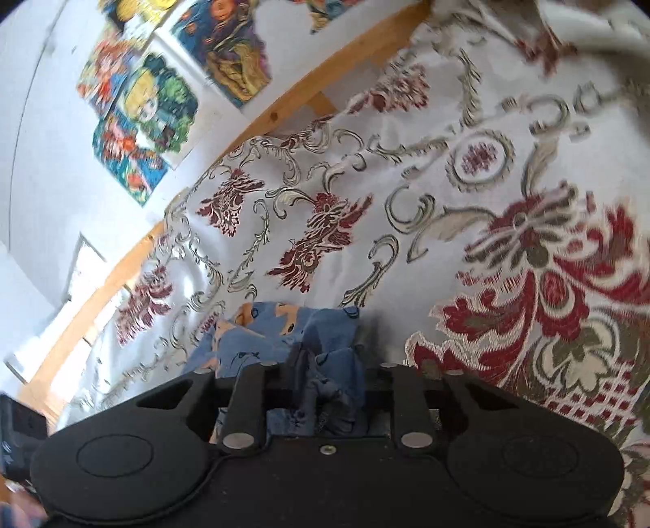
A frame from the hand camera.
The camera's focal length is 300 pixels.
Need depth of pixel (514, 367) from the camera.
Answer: 0.101 m.
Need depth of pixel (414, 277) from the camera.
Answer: 0.192 m.
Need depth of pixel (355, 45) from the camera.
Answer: 0.545 m.
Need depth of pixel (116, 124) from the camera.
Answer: 0.782 m.
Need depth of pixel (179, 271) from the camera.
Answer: 0.535 m.
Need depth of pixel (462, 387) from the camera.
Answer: 0.079 m.
